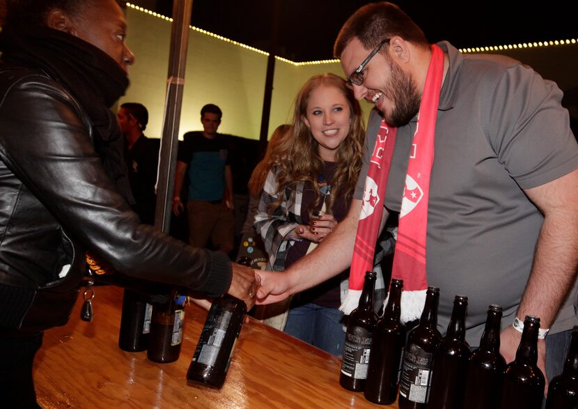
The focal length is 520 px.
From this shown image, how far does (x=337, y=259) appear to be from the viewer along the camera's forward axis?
203cm

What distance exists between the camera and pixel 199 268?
129cm

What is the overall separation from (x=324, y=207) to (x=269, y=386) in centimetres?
131

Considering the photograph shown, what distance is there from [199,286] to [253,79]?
701cm

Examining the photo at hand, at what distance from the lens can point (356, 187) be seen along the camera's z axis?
2.08 meters

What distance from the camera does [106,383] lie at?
4.41 ft

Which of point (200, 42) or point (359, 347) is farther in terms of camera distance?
point (200, 42)

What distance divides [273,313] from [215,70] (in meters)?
5.59

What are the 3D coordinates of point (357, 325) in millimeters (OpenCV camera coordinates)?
(183, 322, 1393)

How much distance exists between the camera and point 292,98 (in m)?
7.98

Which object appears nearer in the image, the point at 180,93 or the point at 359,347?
the point at 359,347

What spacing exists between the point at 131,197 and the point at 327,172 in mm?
1361

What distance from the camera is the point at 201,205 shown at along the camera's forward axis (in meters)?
5.53

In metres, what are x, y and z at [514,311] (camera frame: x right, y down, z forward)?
(0.70, 0.33, 1.61)

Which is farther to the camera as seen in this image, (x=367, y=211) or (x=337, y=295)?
(x=337, y=295)

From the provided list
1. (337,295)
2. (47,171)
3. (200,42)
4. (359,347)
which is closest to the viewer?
(47,171)

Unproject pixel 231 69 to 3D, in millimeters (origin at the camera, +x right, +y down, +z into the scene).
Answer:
(-846, -1988, 7680)

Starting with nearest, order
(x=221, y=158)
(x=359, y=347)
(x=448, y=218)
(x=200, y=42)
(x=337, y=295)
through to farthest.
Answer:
(x=359, y=347), (x=448, y=218), (x=337, y=295), (x=221, y=158), (x=200, y=42)

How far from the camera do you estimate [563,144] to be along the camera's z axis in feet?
4.67

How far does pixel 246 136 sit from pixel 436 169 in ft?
21.8

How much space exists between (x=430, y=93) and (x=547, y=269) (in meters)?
0.66

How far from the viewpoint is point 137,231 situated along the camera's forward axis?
117 centimetres

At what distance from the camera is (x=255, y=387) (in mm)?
1402
